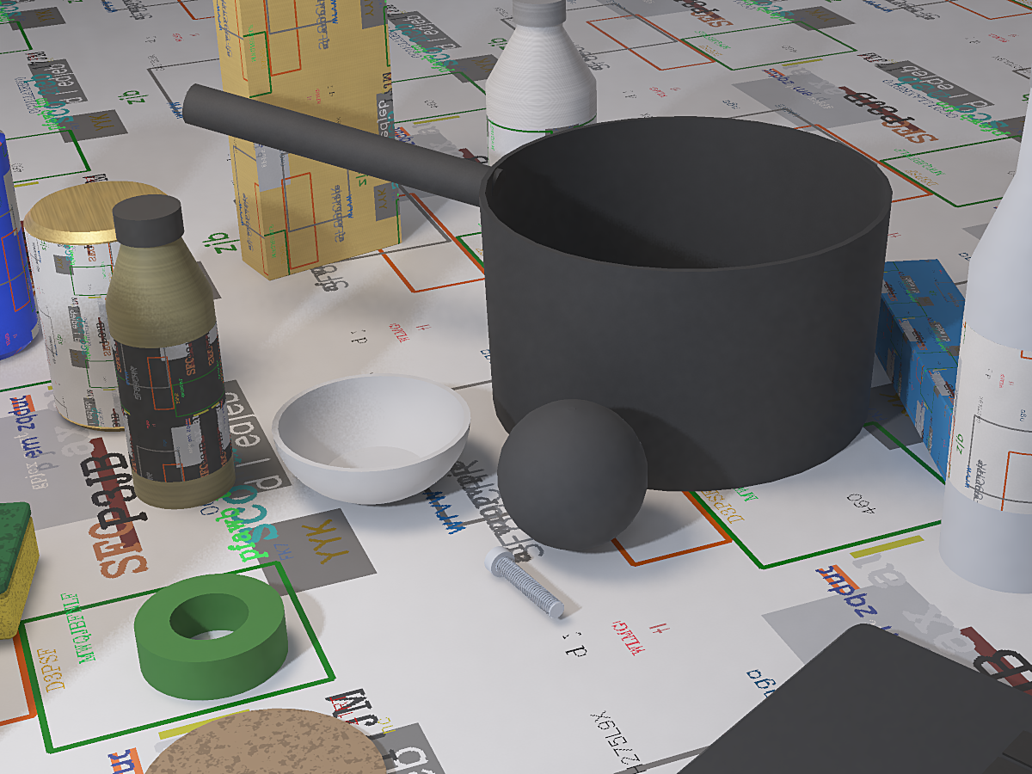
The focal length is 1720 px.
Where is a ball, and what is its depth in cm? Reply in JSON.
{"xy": [572, 475], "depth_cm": 72.7}
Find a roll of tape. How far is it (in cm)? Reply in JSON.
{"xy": [216, 657], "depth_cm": 67.5}
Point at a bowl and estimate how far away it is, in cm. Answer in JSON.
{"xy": [371, 436], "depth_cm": 84.8}
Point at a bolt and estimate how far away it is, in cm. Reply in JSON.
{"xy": [522, 580], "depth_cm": 73.3}
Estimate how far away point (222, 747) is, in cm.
65.0
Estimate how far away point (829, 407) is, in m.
0.813
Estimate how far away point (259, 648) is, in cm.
68.2
